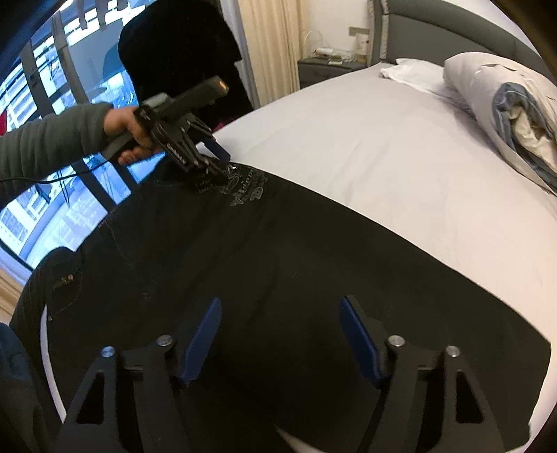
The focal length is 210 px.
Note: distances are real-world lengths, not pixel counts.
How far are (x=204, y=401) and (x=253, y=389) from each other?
4.2 cm

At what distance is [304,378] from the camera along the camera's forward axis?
12.8 cm

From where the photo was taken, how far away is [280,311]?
0.16 meters

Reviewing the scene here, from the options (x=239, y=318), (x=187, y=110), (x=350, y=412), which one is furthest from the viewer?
(x=187, y=110)

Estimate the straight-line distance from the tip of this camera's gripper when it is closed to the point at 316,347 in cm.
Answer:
5.2

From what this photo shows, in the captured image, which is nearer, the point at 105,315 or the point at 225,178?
the point at 105,315

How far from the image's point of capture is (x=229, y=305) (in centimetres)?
16.4

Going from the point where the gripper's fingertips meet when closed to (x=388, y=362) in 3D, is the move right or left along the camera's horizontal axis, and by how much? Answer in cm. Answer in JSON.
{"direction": "right", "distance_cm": 4.1}

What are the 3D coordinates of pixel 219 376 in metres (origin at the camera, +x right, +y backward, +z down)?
(-0.044, -0.132, 0.104)

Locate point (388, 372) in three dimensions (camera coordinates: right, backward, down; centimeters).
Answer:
(4.0, -5.8, 4.9)

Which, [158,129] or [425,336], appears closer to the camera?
[425,336]

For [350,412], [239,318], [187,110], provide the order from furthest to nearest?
[187,110], [239,318], [350,412]

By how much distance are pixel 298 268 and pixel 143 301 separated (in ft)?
0.51

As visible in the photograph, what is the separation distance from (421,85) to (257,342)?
81.0cm

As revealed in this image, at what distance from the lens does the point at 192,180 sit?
0.854 ft

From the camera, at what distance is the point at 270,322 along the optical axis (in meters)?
0.15

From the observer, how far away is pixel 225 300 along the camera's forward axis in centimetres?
16.7

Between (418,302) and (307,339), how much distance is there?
9.8 cm

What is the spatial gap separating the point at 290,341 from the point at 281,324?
15mm

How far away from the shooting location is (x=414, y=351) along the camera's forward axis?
0.204 feet

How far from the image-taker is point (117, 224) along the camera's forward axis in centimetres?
23.5

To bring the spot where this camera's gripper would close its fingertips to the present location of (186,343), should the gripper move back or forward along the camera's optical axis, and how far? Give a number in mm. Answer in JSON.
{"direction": "back", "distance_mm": 57}

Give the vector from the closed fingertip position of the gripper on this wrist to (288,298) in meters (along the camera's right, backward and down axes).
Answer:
(0.007, -0.034, 0.010)

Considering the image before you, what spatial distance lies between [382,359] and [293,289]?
0.349ft

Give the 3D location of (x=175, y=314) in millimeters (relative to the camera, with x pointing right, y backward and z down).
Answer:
(-91, -164, 67)

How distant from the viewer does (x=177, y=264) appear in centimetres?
19.3
